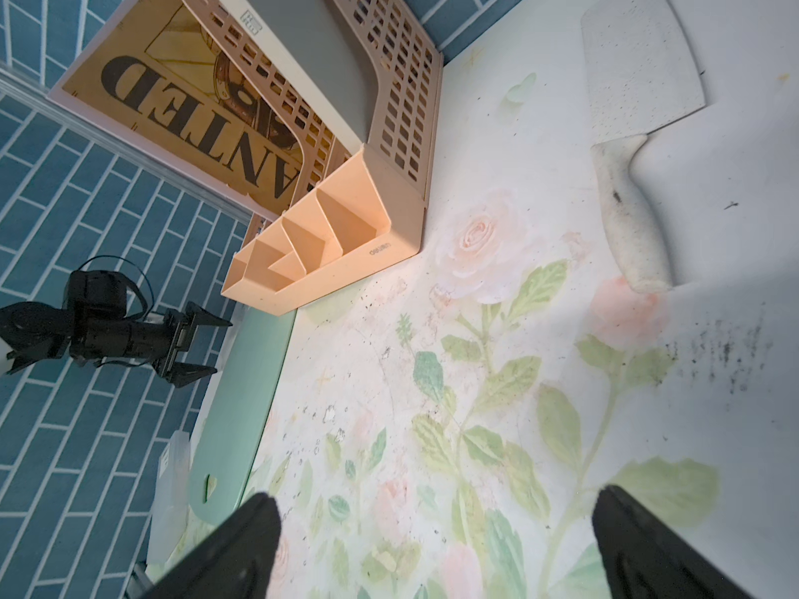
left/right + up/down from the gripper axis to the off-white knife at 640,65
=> right 16.5 centimeters, up 12.8 centimeters
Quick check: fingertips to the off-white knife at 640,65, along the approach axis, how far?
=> 25.0 centimeters
